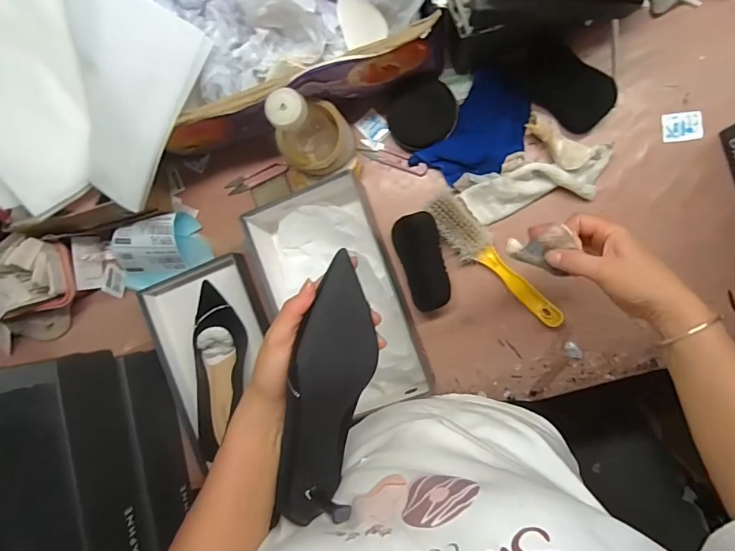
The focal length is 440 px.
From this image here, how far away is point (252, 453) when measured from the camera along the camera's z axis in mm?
371

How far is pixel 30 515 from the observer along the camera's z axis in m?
0.43

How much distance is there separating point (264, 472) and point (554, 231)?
13.58 inches

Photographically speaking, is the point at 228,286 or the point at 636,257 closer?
the point at 636,257

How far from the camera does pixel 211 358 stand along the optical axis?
64.6cm

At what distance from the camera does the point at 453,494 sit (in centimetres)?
28.1

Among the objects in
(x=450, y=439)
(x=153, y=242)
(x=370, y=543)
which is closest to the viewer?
(x=370, y=543)

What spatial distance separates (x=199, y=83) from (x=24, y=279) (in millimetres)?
399

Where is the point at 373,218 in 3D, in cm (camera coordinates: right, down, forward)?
(0.8, -7.9, 62.0)

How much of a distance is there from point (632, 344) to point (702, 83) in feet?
1.12

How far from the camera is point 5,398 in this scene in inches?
17.65

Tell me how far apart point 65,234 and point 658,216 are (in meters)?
0.82

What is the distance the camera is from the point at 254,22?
50.3 centimetres

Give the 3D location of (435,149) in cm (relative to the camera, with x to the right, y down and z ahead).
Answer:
(9.1, -16.8, 59.4)

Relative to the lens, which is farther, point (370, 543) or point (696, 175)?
point (696, 175)

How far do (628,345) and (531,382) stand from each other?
0.13 meters

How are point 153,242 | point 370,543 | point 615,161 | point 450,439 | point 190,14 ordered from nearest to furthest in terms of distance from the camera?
point 370,543
point 450,439
point 190,14
point 615,161
point 153,242

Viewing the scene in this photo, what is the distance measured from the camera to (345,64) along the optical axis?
1.653 ft

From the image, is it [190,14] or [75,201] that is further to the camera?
[75,201]

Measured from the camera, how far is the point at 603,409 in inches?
47.20

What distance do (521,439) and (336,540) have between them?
234mm

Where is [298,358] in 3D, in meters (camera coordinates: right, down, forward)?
(-0.054, 0.067, 0.352)

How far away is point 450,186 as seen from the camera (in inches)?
23.83
